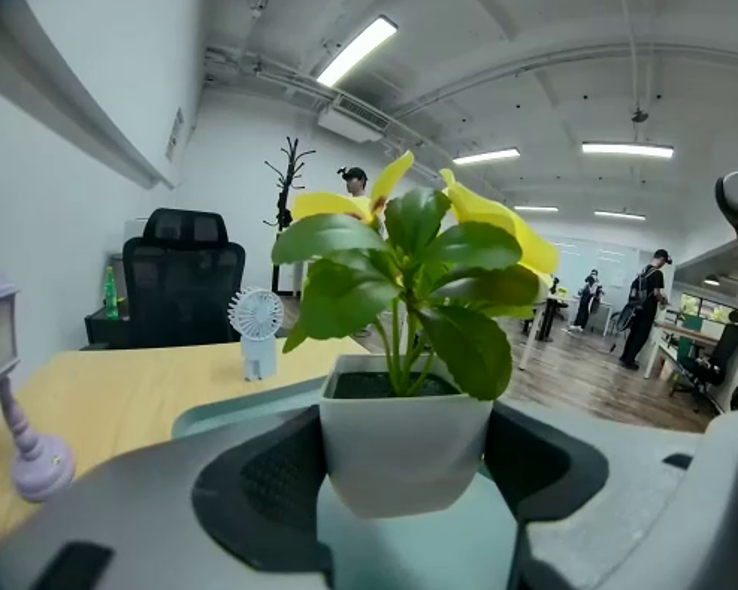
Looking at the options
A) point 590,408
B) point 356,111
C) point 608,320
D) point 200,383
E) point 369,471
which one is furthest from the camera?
point 608,320

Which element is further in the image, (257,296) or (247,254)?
(247,254)

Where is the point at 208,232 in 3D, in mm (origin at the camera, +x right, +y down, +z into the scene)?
(-730, -278, 919)

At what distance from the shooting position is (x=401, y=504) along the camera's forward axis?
65 millimetres

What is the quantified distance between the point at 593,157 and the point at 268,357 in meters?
6.145

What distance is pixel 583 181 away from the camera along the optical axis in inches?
154.45

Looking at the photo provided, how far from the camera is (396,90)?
2790 millimetres

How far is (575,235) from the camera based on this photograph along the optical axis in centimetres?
499.8

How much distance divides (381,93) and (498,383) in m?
4.341

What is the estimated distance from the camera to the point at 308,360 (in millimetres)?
397

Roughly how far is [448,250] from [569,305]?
288.38 inches

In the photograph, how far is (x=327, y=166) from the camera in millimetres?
3721

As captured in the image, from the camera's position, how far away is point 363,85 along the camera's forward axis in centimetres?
279.3

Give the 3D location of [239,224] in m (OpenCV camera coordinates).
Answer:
(-2.012, -1.069, 3.259)

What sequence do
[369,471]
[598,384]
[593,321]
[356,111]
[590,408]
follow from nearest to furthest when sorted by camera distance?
[369,471] < [590,408] < [598,384] < [356,111] < [593,321]

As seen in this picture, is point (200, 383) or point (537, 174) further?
point (537, 174)

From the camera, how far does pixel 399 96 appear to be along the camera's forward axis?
293.3 centimetres

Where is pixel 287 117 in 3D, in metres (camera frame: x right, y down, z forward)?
(-1.404, -2.861, 3.090)

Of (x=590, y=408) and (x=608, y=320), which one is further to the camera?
(x=608, y=320)

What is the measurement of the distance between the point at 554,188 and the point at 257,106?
24.551 feet

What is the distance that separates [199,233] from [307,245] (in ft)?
3.768

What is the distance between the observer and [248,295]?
11.39 inches

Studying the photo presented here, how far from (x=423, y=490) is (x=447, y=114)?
15.988 ft
